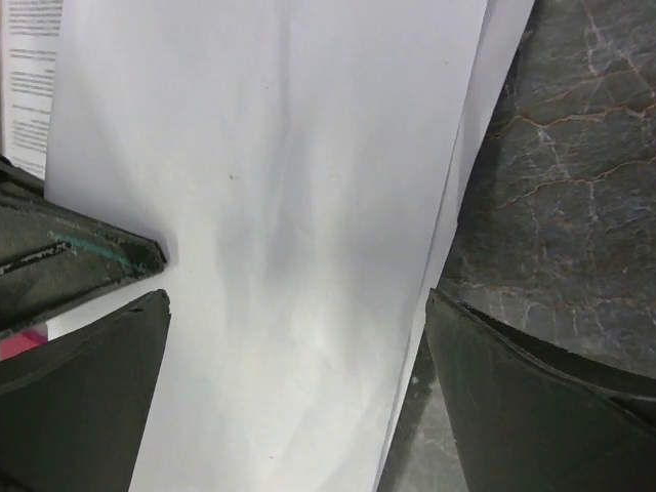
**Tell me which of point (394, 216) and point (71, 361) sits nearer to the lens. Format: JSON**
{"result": "point (71, 361)"}

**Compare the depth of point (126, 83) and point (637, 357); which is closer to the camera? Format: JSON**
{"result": "point (637, 357)"}

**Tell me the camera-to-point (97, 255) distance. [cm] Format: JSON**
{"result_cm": 16.9}

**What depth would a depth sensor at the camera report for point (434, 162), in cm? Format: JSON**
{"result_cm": 15.9}

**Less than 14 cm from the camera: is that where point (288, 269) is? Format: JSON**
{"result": false}

